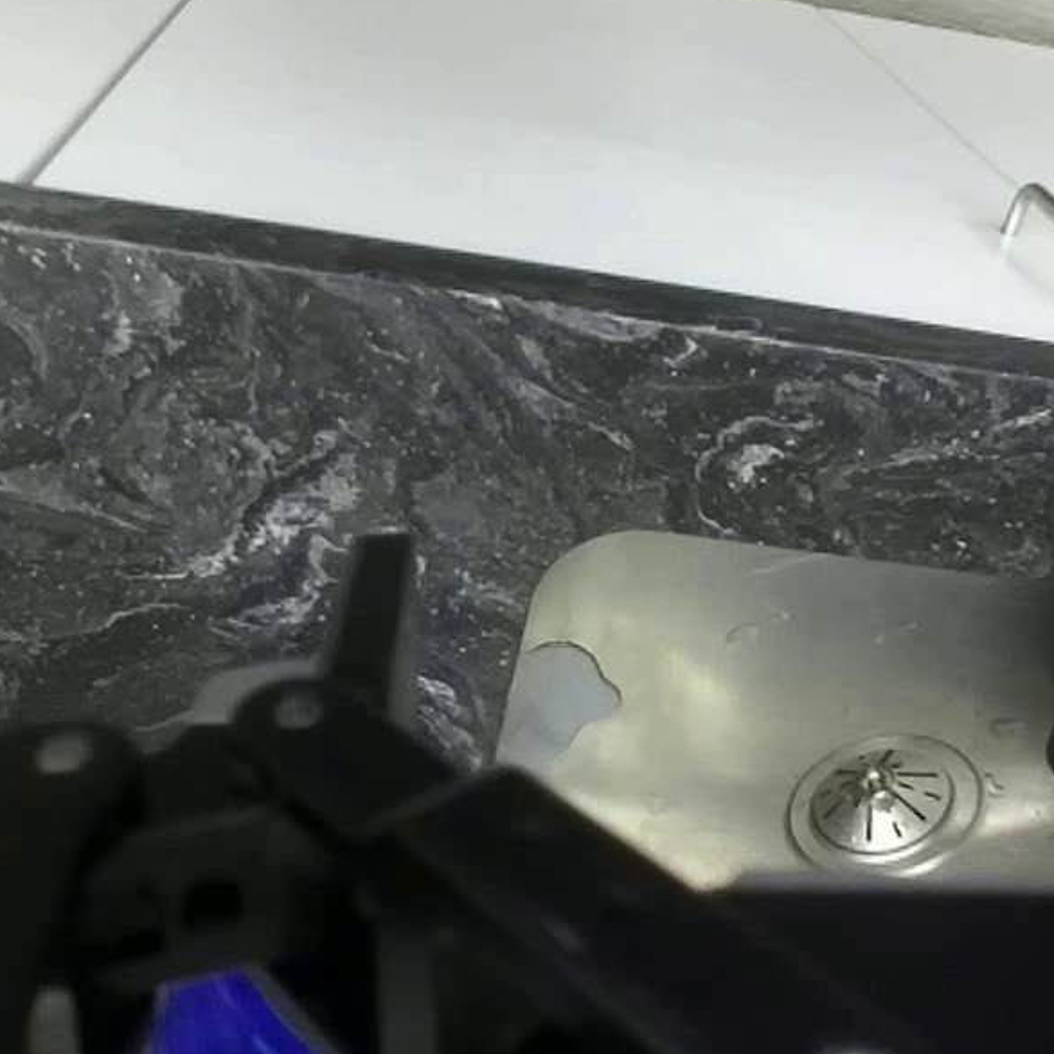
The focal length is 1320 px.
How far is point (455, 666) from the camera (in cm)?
54.4
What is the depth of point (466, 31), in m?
0.840
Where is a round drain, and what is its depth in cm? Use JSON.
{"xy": [887, 794], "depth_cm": 80.4}
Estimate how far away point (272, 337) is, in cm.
46.2
